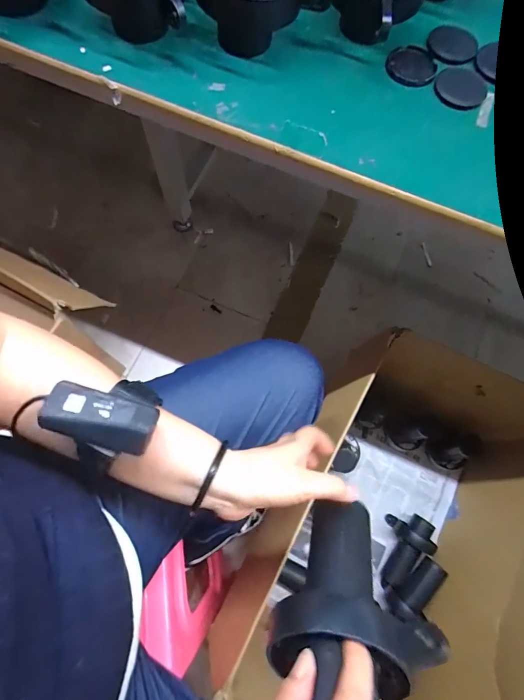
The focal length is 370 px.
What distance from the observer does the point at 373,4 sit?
0.35 m

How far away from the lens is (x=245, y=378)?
0.43 meters

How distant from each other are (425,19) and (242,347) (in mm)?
420

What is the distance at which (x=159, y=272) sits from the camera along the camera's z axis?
1.17m

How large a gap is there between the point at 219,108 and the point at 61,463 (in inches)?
14.13

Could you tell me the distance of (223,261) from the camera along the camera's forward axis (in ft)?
3.81

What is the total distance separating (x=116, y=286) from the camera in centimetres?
115.2

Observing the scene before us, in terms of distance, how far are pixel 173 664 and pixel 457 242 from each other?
4.137 feet

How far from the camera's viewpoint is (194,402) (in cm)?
41.6

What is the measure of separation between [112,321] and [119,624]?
0.90 meters

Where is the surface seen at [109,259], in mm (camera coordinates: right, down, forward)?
(-477, -284, 1148)

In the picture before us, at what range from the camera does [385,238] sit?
123.1 cm

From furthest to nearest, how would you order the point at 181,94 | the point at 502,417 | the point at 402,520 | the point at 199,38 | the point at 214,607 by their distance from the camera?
the point at 402,520 → the point at 502,417 → the point at 214,607 → the point at 199,38 → the point at 181,94

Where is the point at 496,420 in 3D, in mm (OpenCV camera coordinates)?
(497, 150, 776)

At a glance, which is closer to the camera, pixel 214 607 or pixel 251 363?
pixel 251 363

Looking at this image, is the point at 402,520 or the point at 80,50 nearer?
the point at 80,50

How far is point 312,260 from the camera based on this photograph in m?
1.18

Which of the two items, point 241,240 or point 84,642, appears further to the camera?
point 241,240

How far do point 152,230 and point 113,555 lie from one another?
3.375 feet

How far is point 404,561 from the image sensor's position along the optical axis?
33.63 inches

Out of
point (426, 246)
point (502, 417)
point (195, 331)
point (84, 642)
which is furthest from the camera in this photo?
point (426, 246)

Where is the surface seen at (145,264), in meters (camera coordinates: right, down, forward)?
(-0.373, -0.274, 1.170)

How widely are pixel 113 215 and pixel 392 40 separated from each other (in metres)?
0.97
